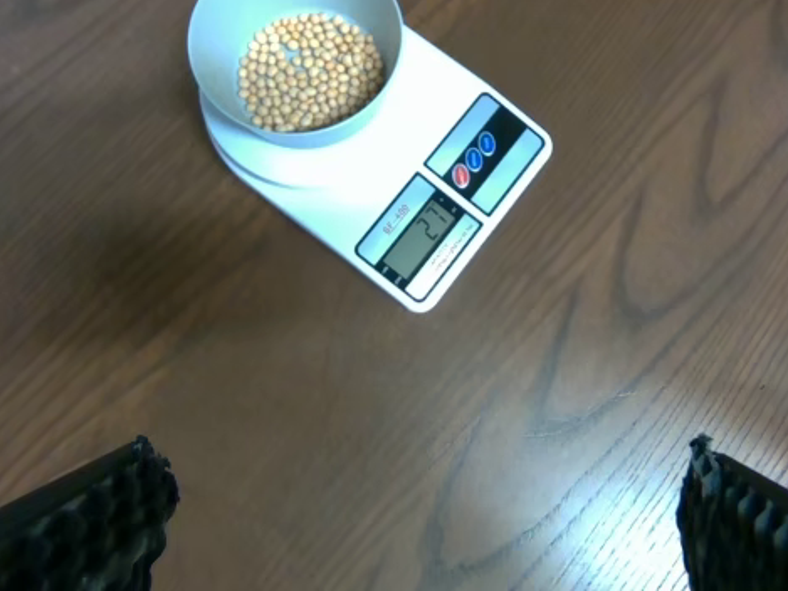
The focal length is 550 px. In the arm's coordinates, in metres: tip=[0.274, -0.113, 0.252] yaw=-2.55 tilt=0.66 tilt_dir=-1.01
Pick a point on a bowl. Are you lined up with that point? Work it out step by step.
Bowl: pixel (222, 14)
Spot straight below the gripper: (419, 424)
Gap right in the picture ≈ -0.119 m
Gap up in the picture ≈ 0.235 m
Picture right, in the arm's axes = (cos(yaw), sin(yaw)) = (cos(-2.55), sin(-2.55)) = (-0.830, -0.558)
Picture up, in the arm's axes = (-sin(yaw), cos(yaw)) = (0.558, -0.830)
Move = gap right × picture right + gap up × picture up = -0.119 × (-0.830, -0.558) + 0.235 × (0.558, -0.830) = (0.230, -0.129) m
Target = tip + move = (0.274, -0.113) + (0.230, -0.129) = (0.504, -0.242) m
Distance to move = √(0.230² + (-0.129)²) = 0.264 m
Lined up (within 0.02 m)? 0.264 ≥ 0.02, so no
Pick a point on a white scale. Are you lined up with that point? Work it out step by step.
White scale: pixel (402, 193)
Spot straight below the gripper: (419, 424)
Gap right in the picture ≈ -0.013 m
Gap up in the picture ≈ 0.146 m
Picture right, in the arm's axes = (cos(yaw), sin(yaw)) = (cos(-2.55), sin(-2.55)) = (-0.830, -0.558)
Picture up, in the arm's axes = (-sin(yaw), cos(yaw)) = (0.558, -0.830)
Move = gap right × picture right + gap up × picture up = -0.013 × (-0.830, -0.558) + 0.146 × (0.558, -0.830) = (0.092, -0.114) m
Target = tip + move = (0.274, -0.113) + (0.092, -0.114) = (0.366, -0.227) m
Distance to move = √(0.092² + (-0.114)²) = 0.146 m
Lined up (within 0.02 m)? 0.146 ≥ 0.02, so no
